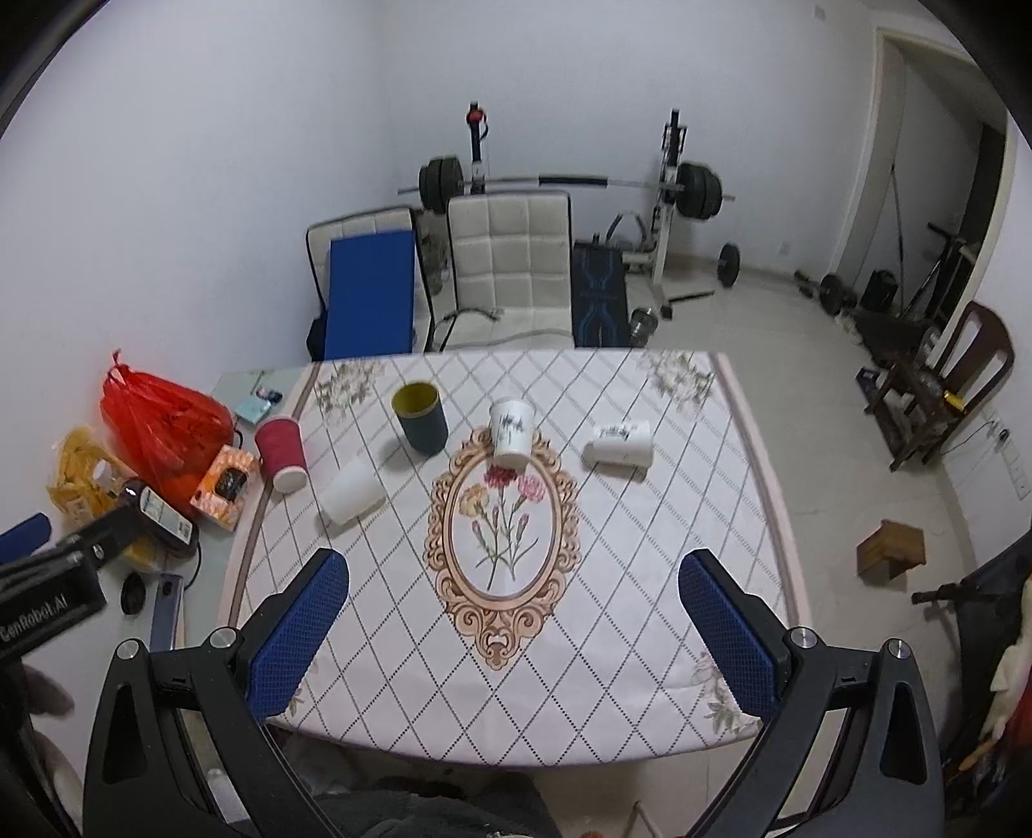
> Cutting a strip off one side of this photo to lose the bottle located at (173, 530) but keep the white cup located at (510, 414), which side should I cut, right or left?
left
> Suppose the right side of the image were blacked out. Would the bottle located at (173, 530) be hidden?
no
